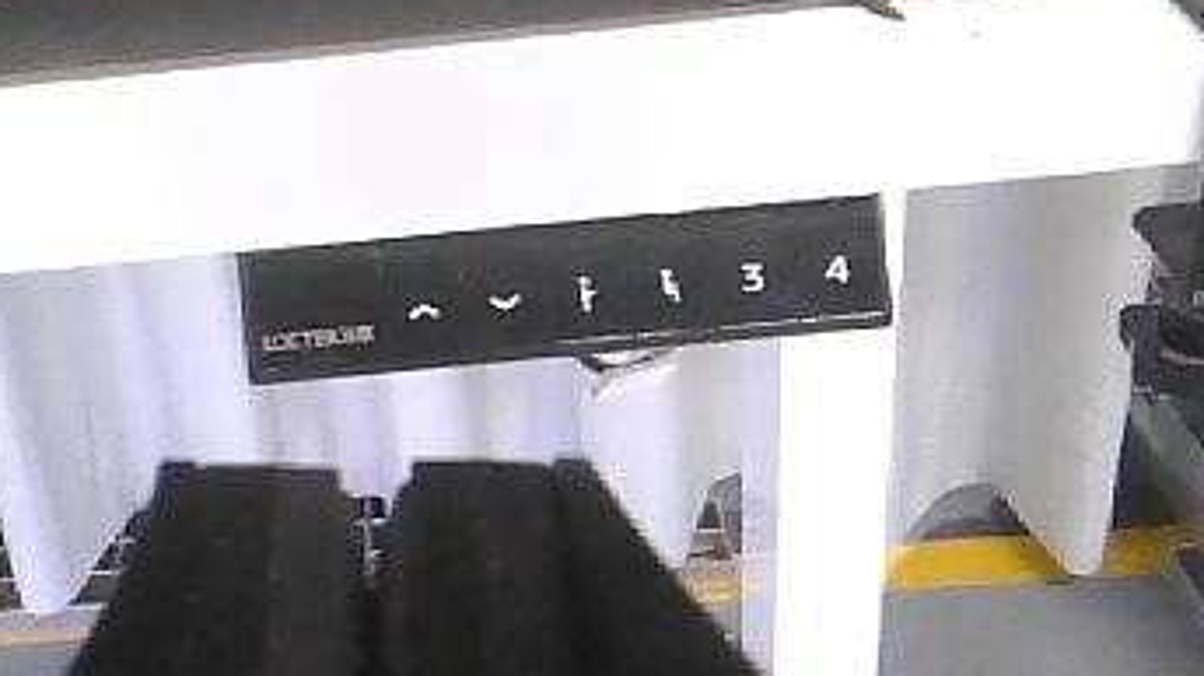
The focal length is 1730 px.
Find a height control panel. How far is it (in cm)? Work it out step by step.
Location: (565, 292)
Edge pixels: (242, 320), (883, 259)
Span in the image = √((883 − 242)² + (320 − 259)²) = 644 px
Actual span ≈ 12.8 cm
Depth = focal length × actual span / span in the image = 1730 × 12.8 / 644 = 34.4 cm
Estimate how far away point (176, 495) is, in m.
0.110
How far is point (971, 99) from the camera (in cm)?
33.7
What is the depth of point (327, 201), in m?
0.340
